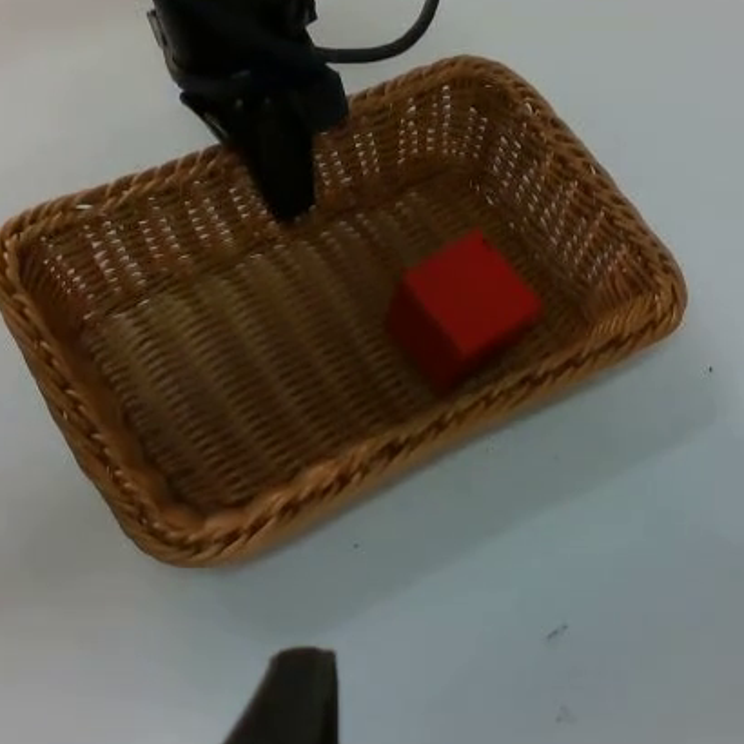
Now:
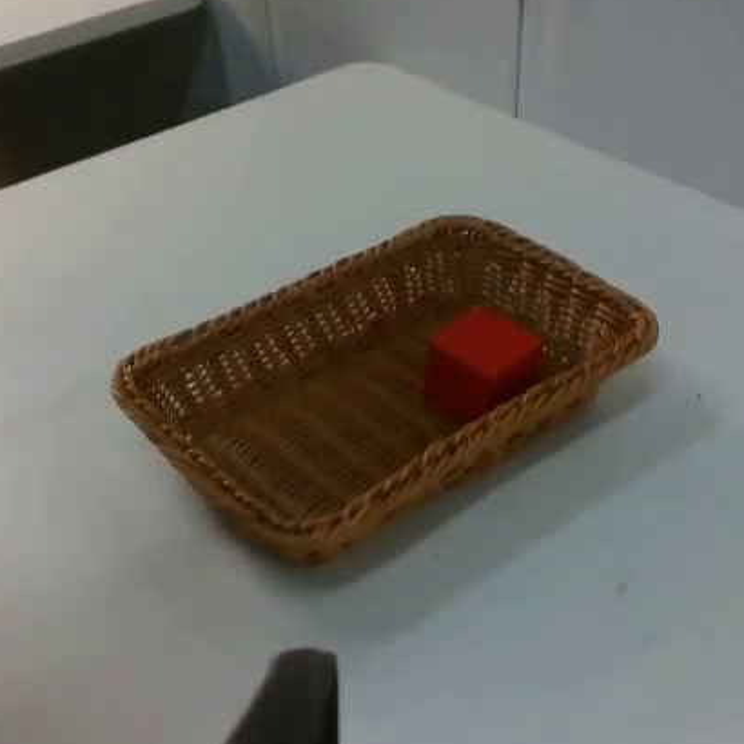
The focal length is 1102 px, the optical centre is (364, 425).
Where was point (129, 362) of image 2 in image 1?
[16, 228]
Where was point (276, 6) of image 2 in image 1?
out of view
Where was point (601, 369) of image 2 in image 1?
[601, 358]
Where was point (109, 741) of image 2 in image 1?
out of view
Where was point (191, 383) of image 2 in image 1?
[99, 253]
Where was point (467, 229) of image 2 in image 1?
[490, 84]
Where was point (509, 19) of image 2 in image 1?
out of view
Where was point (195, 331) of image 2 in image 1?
[111, 188]
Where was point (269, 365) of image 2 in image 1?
[205, 235]
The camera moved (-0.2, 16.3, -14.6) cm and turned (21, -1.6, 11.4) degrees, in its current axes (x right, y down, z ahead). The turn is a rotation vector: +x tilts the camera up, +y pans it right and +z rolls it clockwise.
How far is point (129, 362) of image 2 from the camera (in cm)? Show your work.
Match in image 1: (16, 228)
Lens distortion: small
With the camera's turn undone = (16, 228) rotated by (-21, 1.6, -11.4) degrees = (54, 705)
Parallax in y = 705 - 362 = 343 px
Pixels from centre = 705 - 425 = 280 px
Depth = (focal length * move down - pixels from centre * move ahead) / parallax = (1102 * 16.3 - 280 * (-14.6)) / 343 = (17962.6 - (-4088)) / 343 = 22050.6 / 343 = 64.3 cm
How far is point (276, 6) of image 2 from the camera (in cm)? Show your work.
Match in image 1: out of view, so can't triangulate
Estimated depth ≈ 124.6 cm
